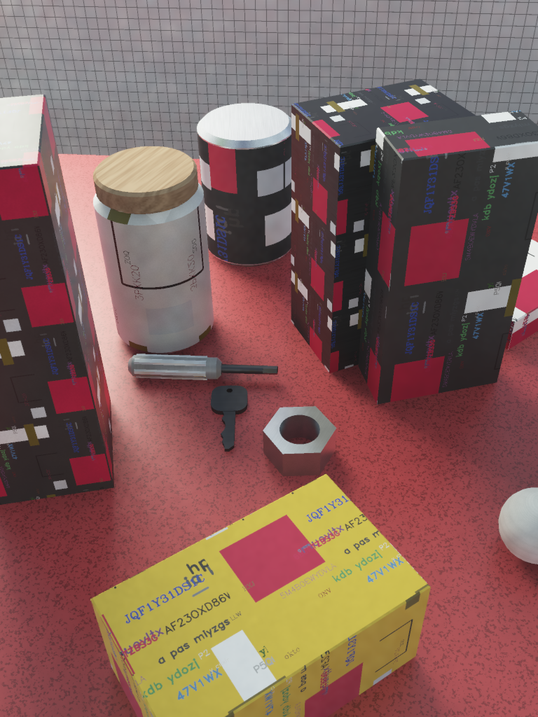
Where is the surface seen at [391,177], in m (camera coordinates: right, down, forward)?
(0.065, -0.097, 0.413)

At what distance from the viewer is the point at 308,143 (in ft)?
1.51

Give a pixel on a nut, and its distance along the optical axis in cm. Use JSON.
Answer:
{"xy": [303, 428], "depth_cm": 48.2}

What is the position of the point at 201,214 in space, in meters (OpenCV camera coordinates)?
(-0.044, -0.093, 0.500)

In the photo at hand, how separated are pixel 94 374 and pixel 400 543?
19.4 centimetres

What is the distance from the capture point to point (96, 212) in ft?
1.61

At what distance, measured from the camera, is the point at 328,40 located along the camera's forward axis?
88.5 cm

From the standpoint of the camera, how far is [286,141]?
1.882 ft

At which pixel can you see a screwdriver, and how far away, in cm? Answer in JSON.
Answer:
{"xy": [189, 367], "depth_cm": 52.1}

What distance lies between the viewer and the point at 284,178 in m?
0.59

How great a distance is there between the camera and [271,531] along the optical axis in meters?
0.36

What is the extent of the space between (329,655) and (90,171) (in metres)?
0.57

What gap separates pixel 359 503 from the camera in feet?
1.47

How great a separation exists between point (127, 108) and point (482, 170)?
2.180 feet

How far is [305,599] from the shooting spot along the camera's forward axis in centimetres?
33.3

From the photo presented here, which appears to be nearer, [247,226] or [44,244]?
[44,244]

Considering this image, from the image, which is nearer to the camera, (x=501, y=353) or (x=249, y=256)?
(x=501, y=353)

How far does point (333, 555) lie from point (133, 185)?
0.841ft

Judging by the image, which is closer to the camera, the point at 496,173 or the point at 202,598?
the point at 202,598
